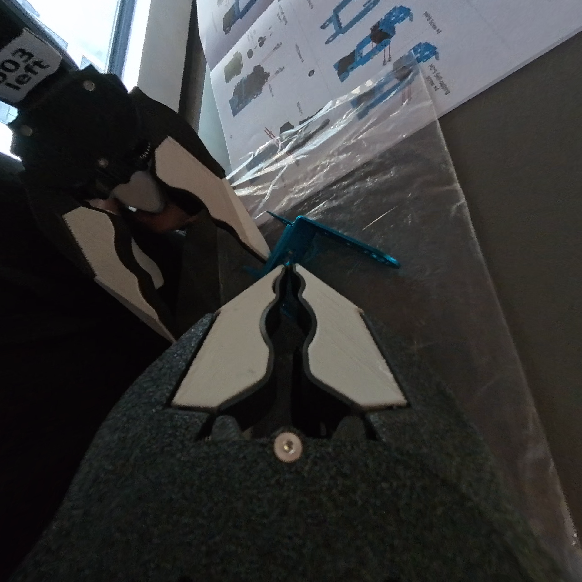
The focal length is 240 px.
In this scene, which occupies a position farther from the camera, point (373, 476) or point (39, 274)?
point (39, 274)

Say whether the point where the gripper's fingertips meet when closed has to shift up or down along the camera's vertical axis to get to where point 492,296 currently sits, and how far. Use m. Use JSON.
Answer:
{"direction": "down", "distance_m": 0.018}

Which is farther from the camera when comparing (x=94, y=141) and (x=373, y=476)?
(x=94, y=141)

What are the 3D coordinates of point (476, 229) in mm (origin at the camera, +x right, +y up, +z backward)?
(94, 31, -123)

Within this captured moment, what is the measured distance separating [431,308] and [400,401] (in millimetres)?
80

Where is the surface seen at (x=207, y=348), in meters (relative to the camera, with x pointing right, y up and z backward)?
(-0.028, -0.019, -0.080)

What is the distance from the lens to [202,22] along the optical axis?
287 millimetres

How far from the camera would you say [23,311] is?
16.4cm

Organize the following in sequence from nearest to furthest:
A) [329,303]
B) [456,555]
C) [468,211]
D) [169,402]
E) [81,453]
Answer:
[456,555] → [169,402] → [329,303] → [468,211] → [81,453]

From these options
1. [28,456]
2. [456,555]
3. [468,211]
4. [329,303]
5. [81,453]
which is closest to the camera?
[456,555]

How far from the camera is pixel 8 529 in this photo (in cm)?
13.8

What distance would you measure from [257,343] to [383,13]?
0.783 feet

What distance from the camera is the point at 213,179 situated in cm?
15.1

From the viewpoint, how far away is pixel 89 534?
0.040m

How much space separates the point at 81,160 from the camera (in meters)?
0.142

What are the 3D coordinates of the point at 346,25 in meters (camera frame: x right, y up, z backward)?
(0.041, 0.199, -0.183)

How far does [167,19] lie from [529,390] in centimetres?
261.0

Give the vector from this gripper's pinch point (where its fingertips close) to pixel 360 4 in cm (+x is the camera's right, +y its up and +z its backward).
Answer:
(5.2, 19.5, -2.7)

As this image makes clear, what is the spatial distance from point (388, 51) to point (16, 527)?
372 mm

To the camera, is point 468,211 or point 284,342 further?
point 284,342

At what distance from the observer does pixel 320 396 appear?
70mm

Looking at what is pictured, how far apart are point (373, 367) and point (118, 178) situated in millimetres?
183

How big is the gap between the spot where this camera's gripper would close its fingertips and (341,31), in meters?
0.188

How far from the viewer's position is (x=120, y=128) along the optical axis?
0.143 m

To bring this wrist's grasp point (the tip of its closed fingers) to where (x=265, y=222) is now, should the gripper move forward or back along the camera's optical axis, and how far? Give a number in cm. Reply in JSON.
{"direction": "forward", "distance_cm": 4.3}

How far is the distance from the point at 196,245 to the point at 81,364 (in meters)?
0.130

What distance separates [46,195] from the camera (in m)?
0.144
